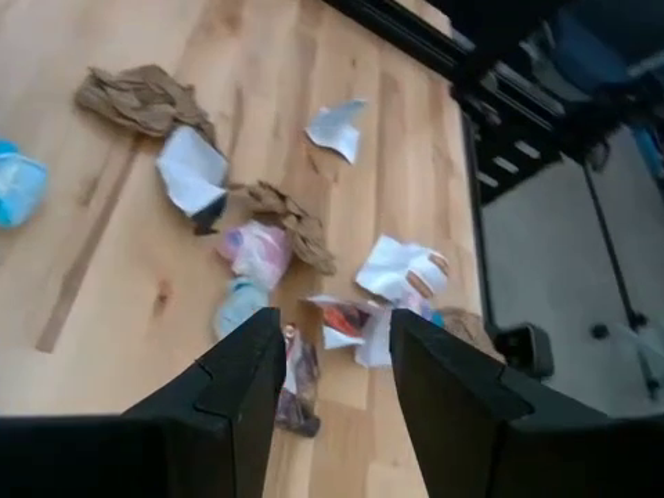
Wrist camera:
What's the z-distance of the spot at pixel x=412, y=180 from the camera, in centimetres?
51.7 centimetres

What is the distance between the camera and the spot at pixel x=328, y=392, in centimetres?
33.7 centimetres

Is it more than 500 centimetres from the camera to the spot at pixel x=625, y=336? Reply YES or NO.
NO

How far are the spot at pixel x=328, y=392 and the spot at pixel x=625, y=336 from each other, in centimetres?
224.5 centimetres

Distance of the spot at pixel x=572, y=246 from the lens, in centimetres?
225.4 centimetres

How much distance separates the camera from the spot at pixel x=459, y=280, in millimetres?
483 millimetres

